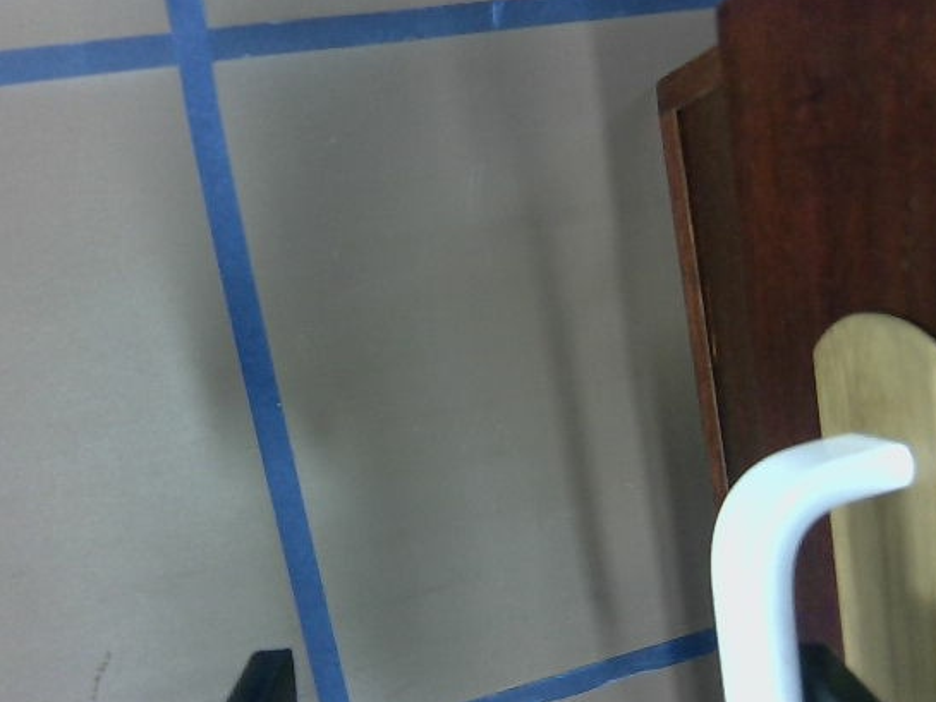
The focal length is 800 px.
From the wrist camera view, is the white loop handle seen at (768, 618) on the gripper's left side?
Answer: no
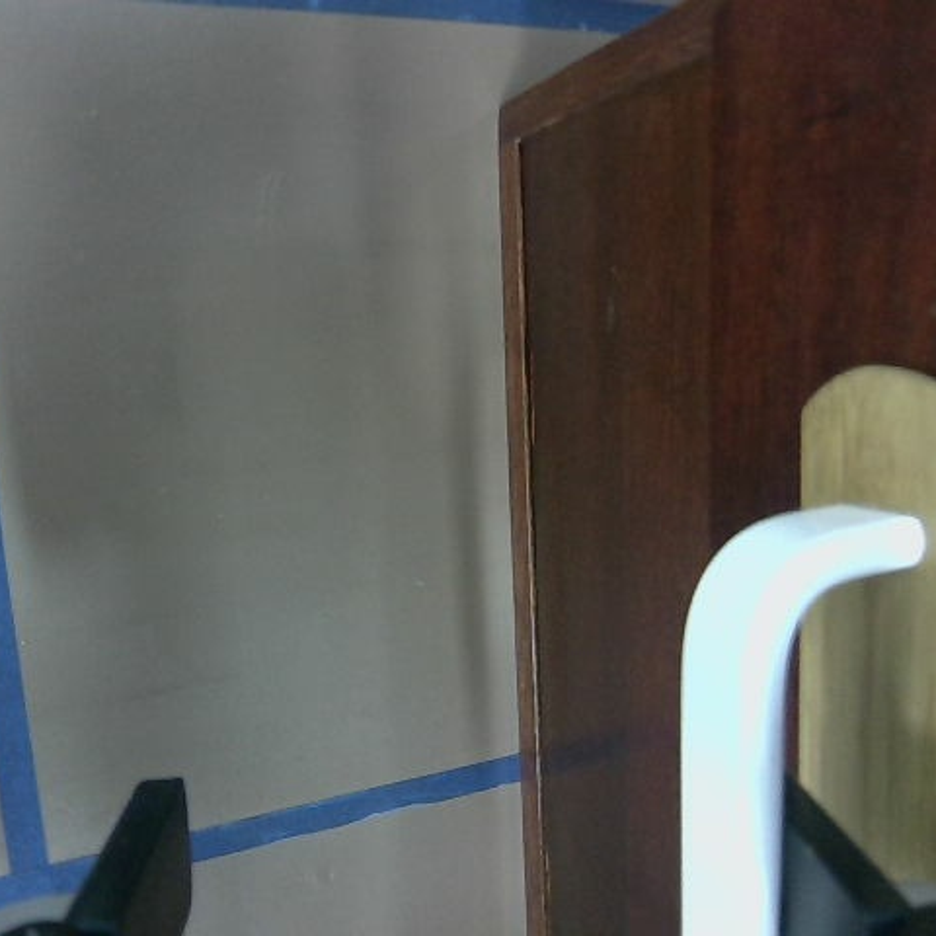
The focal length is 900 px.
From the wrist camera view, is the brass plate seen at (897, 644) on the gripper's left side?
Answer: no
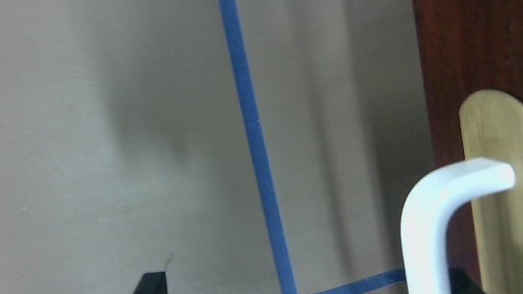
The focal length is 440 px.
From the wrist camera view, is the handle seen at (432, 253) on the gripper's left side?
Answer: no
